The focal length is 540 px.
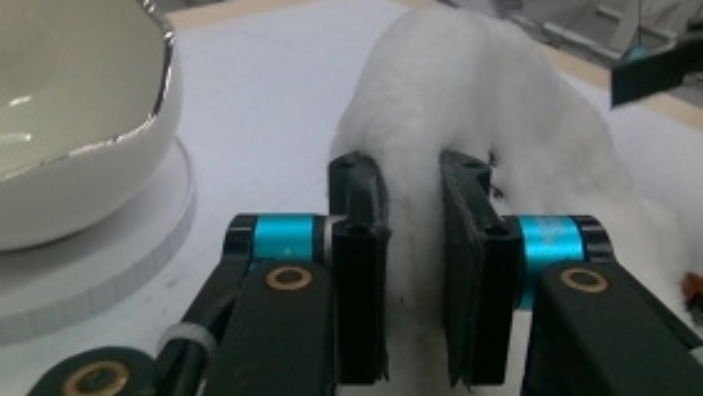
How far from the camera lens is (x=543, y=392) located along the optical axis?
71 millimetres

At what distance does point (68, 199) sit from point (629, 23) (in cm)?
325.3

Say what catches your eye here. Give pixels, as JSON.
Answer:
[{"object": "fur", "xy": [476, 107]}]

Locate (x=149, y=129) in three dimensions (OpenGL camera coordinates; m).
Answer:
(-0.073, 0.025, -0.195)

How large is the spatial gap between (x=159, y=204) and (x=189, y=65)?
0.556 feet

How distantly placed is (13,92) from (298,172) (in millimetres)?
143

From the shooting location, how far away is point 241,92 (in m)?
0.370

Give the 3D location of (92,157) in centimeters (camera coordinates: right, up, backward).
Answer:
(-8.6, 1.4, -17.8)

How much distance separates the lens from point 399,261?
9.7 centimetres

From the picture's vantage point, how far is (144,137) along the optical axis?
0.195 metres

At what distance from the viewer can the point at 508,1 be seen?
10.231 feet

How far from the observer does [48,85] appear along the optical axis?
0.241 m

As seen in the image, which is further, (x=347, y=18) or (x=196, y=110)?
(x=347, y=18)

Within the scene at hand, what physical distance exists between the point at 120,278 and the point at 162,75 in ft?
0.270

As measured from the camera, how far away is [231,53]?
41.4cm

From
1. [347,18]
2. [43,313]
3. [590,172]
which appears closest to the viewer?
[590,172]

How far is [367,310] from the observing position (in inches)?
3.30

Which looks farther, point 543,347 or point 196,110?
point 196,110
